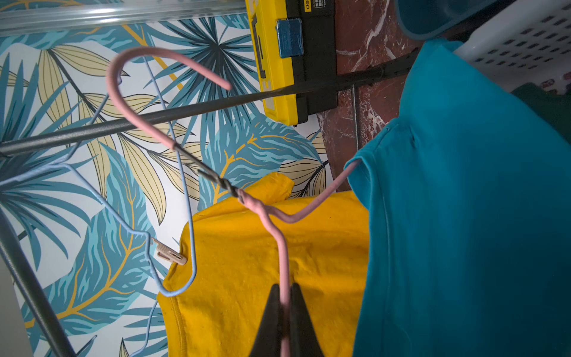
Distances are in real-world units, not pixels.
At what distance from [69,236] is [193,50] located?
621 mm

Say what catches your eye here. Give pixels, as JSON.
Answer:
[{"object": "pink hanger", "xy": [283, 247]}]

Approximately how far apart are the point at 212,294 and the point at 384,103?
0.468 meters

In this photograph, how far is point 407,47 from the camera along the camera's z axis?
0.332 metres

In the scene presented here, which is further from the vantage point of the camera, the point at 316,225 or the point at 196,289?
the point at 316,225

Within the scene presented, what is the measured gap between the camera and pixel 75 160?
0.563 metres

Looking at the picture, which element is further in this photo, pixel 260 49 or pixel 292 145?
pixel 292 145

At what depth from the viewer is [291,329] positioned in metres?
0.072

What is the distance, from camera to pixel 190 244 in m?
0.401

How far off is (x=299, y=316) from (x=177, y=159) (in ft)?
2.142

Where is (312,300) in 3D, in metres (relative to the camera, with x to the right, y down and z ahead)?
(0.048, 0.202, 0.352)

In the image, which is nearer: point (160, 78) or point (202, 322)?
point (202, 322)

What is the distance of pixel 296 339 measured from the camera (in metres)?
0.064

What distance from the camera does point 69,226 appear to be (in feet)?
1.825

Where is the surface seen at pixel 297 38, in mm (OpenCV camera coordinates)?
(28, -292, 446)

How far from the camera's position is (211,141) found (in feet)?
2.114

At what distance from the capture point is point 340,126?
0.572 m

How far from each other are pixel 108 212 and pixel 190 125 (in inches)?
13.03
